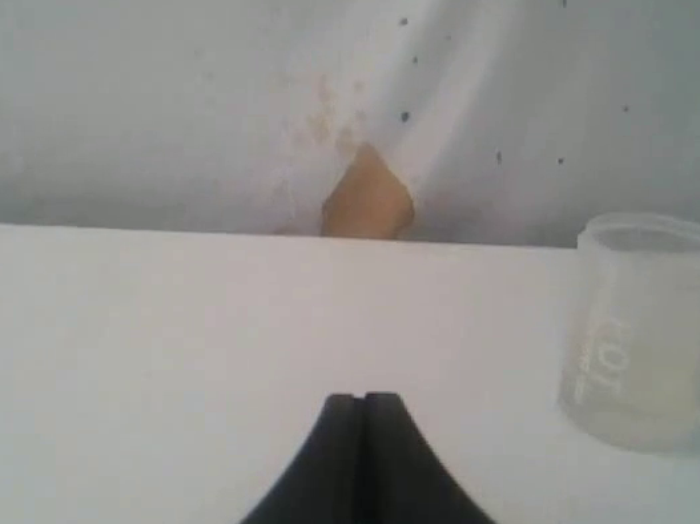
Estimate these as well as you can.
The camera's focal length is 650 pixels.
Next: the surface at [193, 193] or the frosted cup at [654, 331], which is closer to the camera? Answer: The frosted cup at [654, 331]
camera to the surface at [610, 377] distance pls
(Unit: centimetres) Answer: 42.3 centimetres
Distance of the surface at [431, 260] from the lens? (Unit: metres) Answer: 0.717 metres
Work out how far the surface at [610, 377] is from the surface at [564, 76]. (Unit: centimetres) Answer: 42.9 centimetres
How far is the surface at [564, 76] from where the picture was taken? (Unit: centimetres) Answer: 73.7 centimetres
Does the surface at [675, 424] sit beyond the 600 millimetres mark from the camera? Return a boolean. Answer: False
